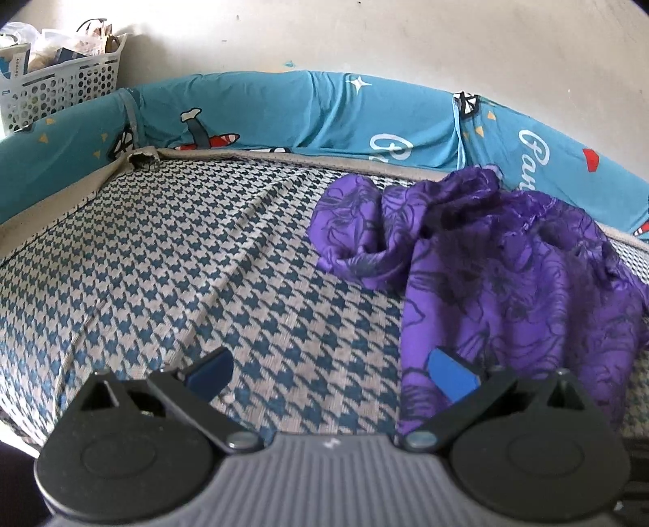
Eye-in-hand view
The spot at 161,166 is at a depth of 47.5 cm.
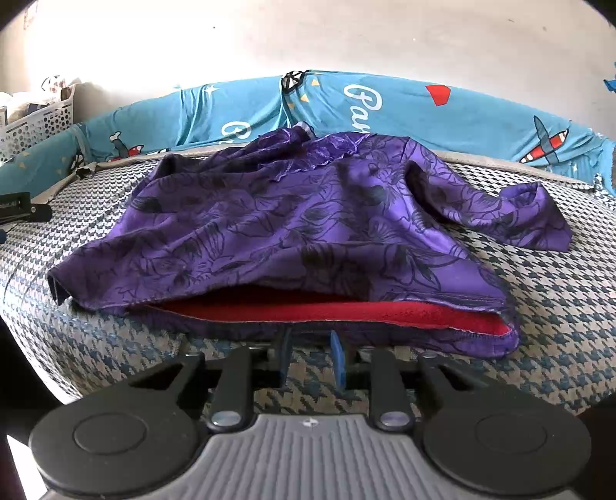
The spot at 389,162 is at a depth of 46.0 cm.
